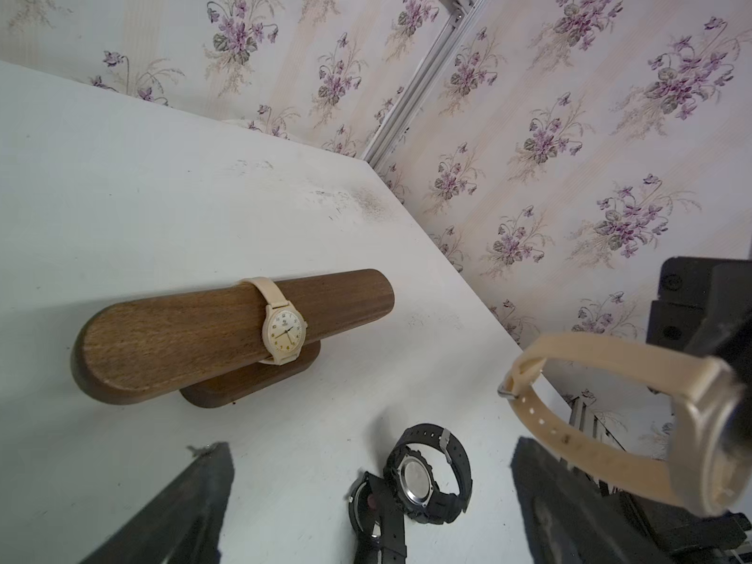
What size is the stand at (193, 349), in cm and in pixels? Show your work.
Physical span ~ 23.2 cm
Endpoints: (72, 372), (388, 313)
Span in the image = sqrt((388 - 72)**2 + (372 - 313)**2) = 321 px
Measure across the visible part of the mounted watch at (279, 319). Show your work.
Physical span ~ 5.4 cm
Endpoints: (274, 282), (285, 363)
Span in the image = sqrt((285 - 274)**2 + (363 - 282)**2) = 82 px
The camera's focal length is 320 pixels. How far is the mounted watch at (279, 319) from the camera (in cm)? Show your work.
Depth = focal length * physical span / span in the image = 320 * 5.4 / 82 = 21.1 cm
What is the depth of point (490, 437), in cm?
41.9
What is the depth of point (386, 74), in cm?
73.4
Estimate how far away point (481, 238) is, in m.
0.768
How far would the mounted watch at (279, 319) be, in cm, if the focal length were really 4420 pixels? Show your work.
Depth = focal length * physical span / span in the image = 4420 * 5.4 / 82 = 291.1 cm
